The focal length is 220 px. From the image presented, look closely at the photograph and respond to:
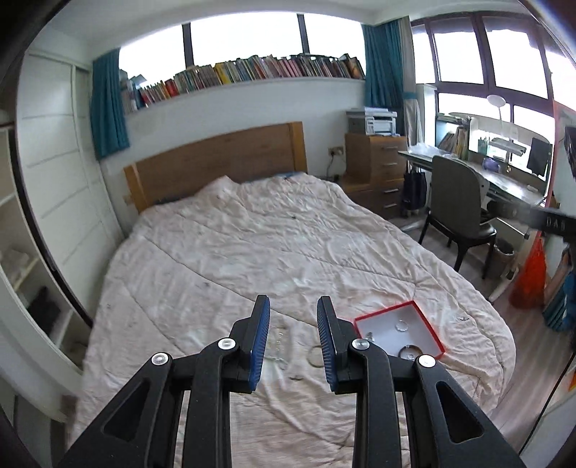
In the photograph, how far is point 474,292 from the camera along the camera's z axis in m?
0.58

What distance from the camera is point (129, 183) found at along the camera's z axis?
1444mm

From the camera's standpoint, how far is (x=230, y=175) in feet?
5.72

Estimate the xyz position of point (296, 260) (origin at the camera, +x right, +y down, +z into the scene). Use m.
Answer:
(0.015, 0.061, 0.902)

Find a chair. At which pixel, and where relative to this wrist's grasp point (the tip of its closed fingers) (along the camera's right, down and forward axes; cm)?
(457, 202), offset (97.7, -28.9, 89.9)

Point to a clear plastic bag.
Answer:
[277, 346]

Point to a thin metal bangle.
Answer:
(315, 356)

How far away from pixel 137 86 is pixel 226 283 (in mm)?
1821

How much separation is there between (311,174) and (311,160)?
0.445 feet

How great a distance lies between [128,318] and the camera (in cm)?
68.2

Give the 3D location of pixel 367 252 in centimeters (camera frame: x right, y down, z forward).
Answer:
(31.1, 3.0, 88.7)

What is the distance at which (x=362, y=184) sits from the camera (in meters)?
1.87

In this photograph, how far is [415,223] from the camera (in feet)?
6.48

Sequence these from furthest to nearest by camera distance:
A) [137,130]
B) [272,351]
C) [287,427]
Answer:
[137,130] → [272,351] → [287,427]

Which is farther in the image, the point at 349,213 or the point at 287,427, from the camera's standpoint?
the point at 349,213

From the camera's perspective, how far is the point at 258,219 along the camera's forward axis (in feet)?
4.03

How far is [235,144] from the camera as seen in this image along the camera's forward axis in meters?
1.65

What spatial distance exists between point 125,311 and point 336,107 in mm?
2231

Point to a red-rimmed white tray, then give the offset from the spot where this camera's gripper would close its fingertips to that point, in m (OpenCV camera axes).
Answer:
[382,326], offset (0.264, 0.205, 0.455)

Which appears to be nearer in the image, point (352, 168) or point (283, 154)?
point (283, 154)

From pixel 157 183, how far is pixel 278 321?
160.0 centimetres
